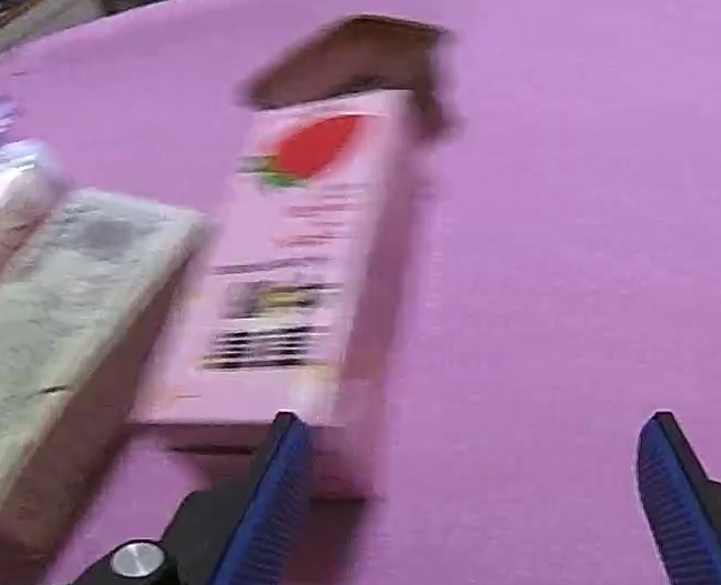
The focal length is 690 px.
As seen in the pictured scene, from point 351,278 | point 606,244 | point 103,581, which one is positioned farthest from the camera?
point 606,244

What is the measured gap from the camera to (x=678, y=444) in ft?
0.319

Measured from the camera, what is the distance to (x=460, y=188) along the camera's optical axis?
229mm

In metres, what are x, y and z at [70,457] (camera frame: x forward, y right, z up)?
(0.179, -0.084, -0.047)

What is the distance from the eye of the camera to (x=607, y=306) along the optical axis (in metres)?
0.182

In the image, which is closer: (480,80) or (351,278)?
(351,278)

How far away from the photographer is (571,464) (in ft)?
0.510

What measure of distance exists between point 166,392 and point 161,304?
47 mm

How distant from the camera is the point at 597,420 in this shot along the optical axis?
0.161 meters

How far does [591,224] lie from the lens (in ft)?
0.663

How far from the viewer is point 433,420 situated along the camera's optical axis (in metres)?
0.175

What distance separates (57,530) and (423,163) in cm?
17.4

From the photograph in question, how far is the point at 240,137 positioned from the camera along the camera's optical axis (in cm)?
28.9

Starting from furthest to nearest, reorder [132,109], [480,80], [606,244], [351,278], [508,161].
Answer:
[132,109]
[480,80]
[508,161]
[606,244]
[351,278]

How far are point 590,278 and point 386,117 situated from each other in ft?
0.253

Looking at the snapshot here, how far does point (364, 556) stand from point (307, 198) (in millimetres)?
96

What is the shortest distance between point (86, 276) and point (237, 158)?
94 mm

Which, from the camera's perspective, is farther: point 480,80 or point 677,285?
point 480,80

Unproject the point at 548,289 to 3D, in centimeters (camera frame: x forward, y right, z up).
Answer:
(19.1, 5.4, 0.1)

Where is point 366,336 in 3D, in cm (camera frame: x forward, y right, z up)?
(17.1, 0.1, -1.1)

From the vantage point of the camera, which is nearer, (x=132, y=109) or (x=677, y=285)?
(x=677, y=285)

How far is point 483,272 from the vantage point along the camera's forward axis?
0.203 metres

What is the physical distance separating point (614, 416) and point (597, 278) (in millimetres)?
46
